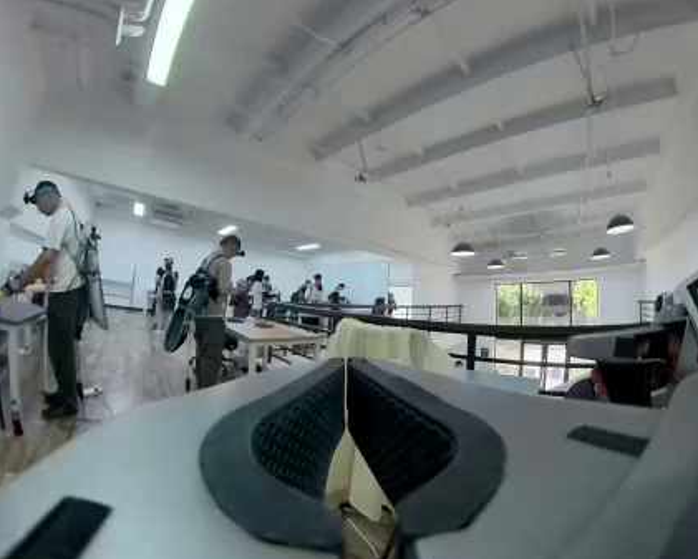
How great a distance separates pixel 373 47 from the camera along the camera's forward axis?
1.713 metres

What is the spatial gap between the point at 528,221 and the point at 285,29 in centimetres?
695.5

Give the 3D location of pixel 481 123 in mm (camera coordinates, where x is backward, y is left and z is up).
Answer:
(-3109, -2069, 2312)

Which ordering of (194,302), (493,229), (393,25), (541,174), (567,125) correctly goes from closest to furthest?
(393,25), (194,302), (567,125), (541,174), (493,229)

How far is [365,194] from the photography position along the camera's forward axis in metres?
5.116

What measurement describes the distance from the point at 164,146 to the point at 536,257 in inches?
334.20

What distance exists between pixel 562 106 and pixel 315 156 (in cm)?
406.2

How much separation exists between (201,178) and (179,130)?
74.8 cm

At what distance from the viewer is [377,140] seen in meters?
3.764

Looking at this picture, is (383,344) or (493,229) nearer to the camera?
(383,344)

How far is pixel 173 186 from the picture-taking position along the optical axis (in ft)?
8.728

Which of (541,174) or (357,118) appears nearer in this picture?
(357,118)

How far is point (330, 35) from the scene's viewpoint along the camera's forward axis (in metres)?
1.609

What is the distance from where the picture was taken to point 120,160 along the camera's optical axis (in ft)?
7.086

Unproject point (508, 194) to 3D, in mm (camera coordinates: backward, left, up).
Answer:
(-5096, -3762, 1865)

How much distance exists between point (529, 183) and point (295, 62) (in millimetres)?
5067

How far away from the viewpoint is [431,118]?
312.4 centimetres

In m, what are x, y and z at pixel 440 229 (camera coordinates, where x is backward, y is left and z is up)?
(-7.184, -2.748, 1.441)

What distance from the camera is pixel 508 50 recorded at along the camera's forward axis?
1.697m

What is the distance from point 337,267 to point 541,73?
19.051 ft

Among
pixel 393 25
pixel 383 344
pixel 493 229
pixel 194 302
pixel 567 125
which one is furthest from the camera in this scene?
pixel 493 229

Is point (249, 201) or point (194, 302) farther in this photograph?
point (249, 201)

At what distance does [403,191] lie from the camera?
19.068 ft
